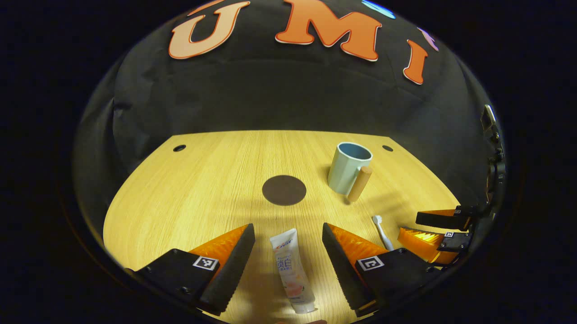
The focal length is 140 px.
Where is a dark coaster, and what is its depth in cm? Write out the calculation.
Pixel: (284, 190)
Edge pixels: (262, 190), (306, 190)
Span in pixels = 306 − 262 = 44 px
Real span ≈ 8.0 cm
Distance = focal length × real span / span in pixels = 140 × 8.0 / 44 = 25.5 cm
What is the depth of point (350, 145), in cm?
24.4
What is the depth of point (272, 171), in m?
0.292
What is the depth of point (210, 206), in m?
0.204
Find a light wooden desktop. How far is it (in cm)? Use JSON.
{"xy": [189, 198], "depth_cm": 21.0}
